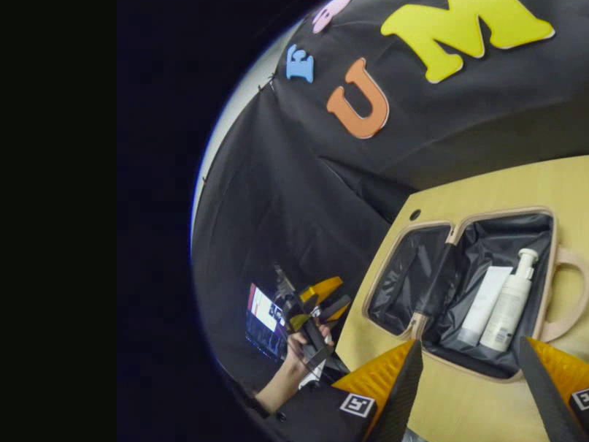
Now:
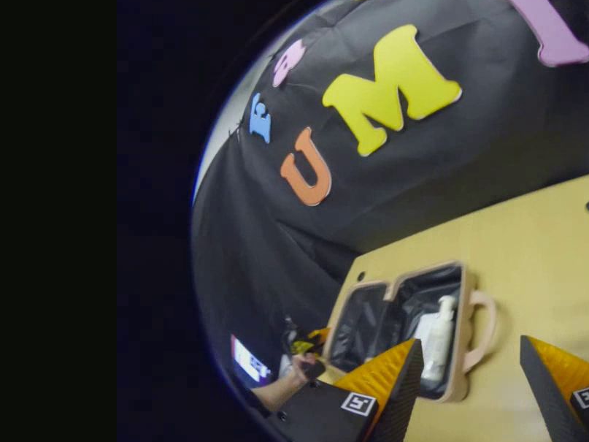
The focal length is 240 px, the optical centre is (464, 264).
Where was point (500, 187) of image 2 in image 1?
[586, 135]
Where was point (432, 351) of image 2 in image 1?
[501, 315]
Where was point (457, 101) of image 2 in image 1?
[549, 39]
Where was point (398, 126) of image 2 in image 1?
[478, 53]
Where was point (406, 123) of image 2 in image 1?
[487, 50]
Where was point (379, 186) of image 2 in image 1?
[447, 118]
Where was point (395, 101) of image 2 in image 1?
[475, 28]
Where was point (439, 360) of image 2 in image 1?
[510, 327]
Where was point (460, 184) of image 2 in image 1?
[542, 125]
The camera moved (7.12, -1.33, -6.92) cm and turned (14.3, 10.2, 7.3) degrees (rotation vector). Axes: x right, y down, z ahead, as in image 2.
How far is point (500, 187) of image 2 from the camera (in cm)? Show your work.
Match in image 1: (586, 135)
Lens distortion: too large to triangulate
Depth ~ 69.6 cm
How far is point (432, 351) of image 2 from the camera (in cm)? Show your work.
Match in image 1: (501, 315)
Lens distortion: too large to triangulate
Depth ~ 43.6 cm
